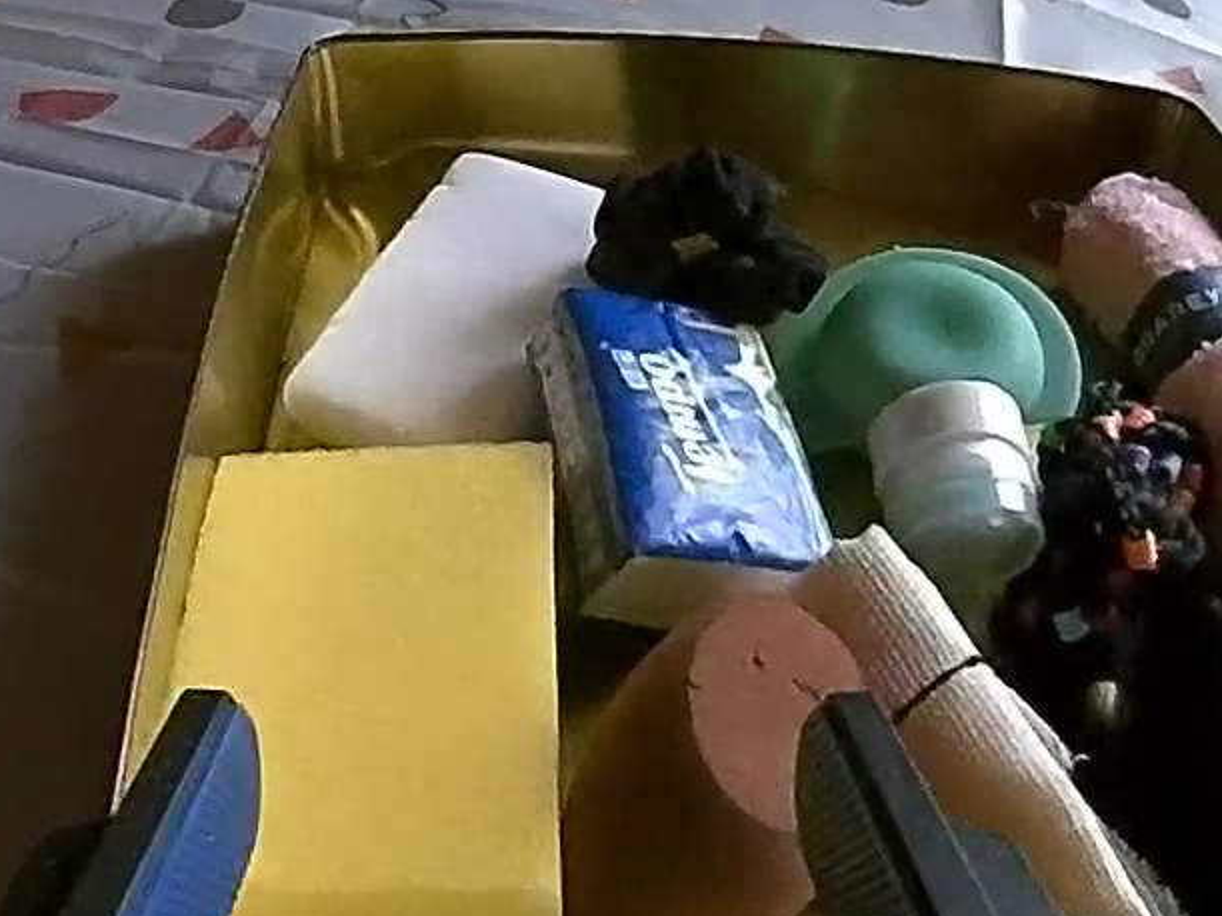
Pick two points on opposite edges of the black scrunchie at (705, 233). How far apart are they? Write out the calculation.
True size ≈ 5.6 cm
Opposite edges: (603, 201), (827, 269)
Size in pixels = √((827 − 603)² + (269 − 201)²) = 234 px
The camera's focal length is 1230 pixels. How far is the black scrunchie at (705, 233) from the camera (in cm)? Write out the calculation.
Distance from the camera = focal length × true size ÷ size in pixels = 1230 × 5.6 ÷ 234 = 29.4 cm
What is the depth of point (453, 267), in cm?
30.3
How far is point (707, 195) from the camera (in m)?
0.28
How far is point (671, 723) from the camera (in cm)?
18.5
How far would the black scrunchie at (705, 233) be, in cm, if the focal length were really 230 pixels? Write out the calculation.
Distance from the camera = focal length × true size ÷ size in pixels = 230 × 5.6 ÷ 234 = 5.5 cm
